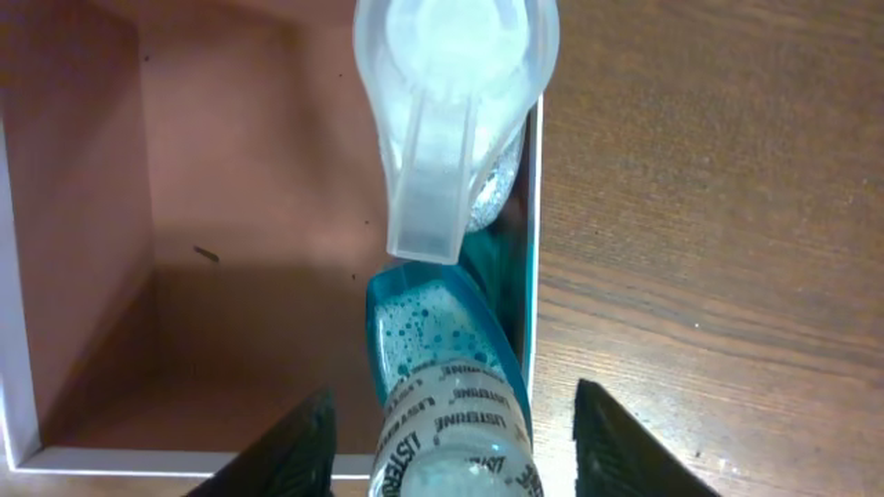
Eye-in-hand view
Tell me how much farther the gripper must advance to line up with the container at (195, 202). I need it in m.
approx. 0.158 m
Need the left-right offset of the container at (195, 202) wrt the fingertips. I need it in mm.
133 mm left
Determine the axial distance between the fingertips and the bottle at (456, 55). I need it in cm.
approx. 0.8 cm
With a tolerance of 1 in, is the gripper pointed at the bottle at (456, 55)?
no
